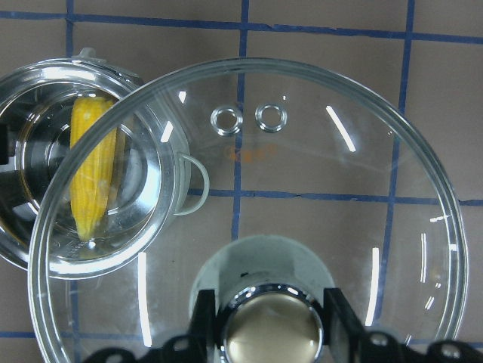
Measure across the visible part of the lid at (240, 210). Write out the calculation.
Physical span ≈ 24.5 cm
Opposite edges: (39, 212), (457, 208)
Span in pixels = √((457 - 39)² + (212 - 208)²) = 418 px
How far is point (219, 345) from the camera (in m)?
0.138
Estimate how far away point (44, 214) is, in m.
0.201
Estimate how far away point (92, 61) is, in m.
0.388
